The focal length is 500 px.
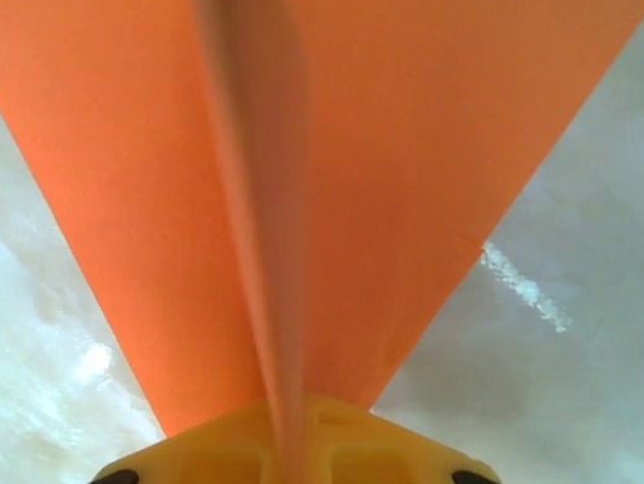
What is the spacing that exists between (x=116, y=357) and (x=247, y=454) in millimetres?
43

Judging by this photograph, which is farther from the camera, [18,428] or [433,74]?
[18,428]

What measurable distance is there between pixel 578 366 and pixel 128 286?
0.287ft

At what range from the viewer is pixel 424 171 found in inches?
3.38

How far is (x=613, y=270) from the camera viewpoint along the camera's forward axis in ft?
0.296

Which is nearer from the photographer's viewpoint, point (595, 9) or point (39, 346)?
point (595, 9)

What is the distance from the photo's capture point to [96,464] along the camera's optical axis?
0.107 metres

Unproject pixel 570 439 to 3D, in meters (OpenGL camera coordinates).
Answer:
(0.049, -0.039, -0.101)

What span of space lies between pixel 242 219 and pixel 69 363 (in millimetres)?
49

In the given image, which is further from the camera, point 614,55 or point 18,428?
point 18,428

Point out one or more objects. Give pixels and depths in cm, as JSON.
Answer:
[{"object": "paper", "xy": [271, 175], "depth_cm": 8.6}]

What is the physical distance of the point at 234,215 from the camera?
3.52 inches

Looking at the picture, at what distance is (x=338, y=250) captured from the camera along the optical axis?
90 millimetres

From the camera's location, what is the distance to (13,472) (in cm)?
10.9

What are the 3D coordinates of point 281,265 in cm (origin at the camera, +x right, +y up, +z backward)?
(-0.7, -0.4, -9.1)

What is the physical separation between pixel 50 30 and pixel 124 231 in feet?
0.121

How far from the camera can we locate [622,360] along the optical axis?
95mm

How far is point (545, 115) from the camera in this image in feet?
0.271
